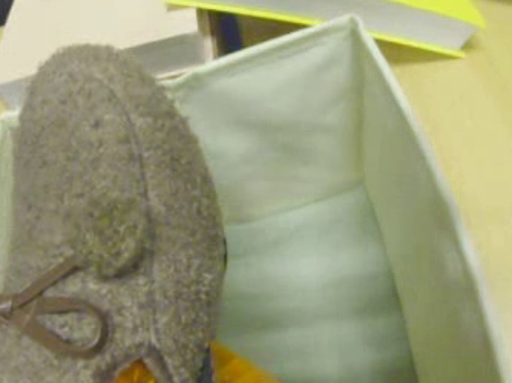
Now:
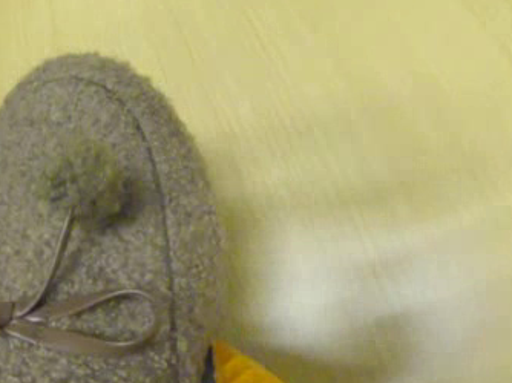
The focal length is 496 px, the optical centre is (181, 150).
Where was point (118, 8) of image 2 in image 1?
out of view
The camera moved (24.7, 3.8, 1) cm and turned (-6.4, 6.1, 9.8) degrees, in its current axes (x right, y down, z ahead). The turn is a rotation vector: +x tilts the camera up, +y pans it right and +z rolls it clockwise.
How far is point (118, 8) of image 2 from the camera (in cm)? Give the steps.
Match in image 1: out of view, so can't triangulate
Depth ≈ 31.3 cm
